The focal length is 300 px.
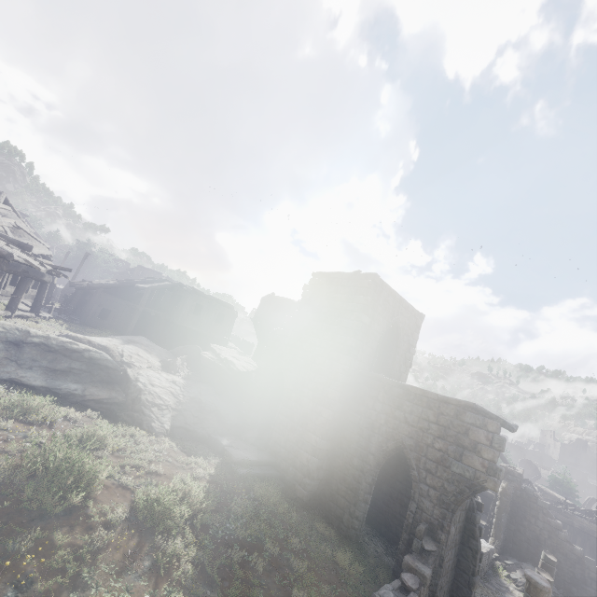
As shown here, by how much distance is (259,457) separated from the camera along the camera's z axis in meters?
13.4

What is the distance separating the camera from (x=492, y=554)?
17.0 meters

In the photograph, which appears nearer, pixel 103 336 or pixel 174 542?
pixel 174 542

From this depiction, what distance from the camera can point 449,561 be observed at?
10.8 meters

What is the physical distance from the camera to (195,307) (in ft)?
89.6

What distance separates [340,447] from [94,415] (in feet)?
33.1

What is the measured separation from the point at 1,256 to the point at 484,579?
28.5 meters

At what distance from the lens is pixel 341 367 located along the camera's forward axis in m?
13.5

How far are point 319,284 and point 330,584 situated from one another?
39.6 ft

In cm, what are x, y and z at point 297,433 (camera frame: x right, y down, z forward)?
(-6, 622, 1378)

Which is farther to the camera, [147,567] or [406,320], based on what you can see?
[406,320]

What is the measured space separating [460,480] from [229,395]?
12541mm

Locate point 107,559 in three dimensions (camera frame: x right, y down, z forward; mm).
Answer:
(-3847, 5258, 6020)

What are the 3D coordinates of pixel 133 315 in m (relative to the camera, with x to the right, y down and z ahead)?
(-12.95, 1.36, 23.48)

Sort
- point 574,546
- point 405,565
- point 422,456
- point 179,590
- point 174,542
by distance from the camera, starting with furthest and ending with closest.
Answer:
point 574,546 > point 422,456 > point 405,565 > point 174,542 > point 179,590

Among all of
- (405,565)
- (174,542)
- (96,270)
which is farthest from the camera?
(96,270)

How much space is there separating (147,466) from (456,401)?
10794mm

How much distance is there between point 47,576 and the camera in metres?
5.31

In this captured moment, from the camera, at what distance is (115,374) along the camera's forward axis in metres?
13.2

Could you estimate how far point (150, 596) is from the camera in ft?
19.1

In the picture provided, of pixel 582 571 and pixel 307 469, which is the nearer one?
pixel 307 469

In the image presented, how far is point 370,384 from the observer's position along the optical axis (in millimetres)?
13484

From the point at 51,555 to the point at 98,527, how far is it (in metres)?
0.91
